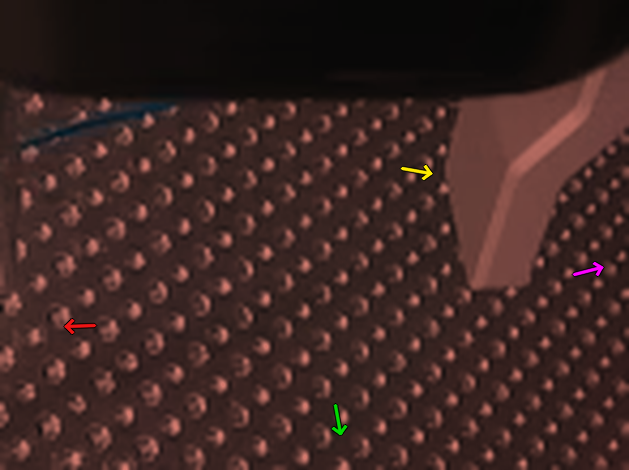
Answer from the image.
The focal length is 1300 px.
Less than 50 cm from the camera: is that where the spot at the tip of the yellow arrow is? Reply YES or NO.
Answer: NO
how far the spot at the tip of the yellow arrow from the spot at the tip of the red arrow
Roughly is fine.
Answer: about 21 cm
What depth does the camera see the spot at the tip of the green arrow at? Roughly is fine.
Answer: about 52 cm
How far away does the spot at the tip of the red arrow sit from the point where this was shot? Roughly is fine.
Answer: about 45 cm
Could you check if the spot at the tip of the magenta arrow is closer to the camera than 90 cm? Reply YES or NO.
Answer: YES
